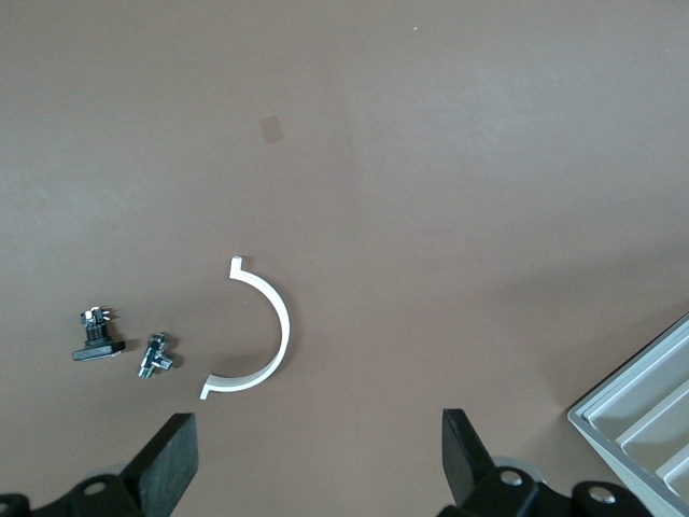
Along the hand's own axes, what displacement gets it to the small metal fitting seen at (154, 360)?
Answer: 241 millimeters left / 96 millimeters down / 366 millimeters forward.
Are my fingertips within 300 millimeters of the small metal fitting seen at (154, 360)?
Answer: No.
